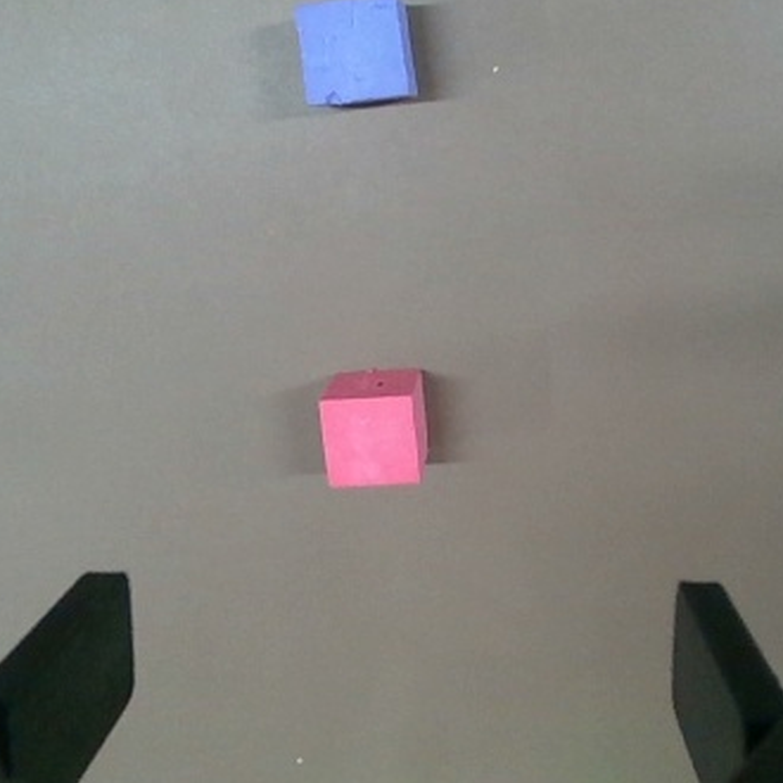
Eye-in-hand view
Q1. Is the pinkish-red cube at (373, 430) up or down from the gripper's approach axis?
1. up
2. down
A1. 2.

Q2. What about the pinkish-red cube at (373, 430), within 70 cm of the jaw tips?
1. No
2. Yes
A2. 2.

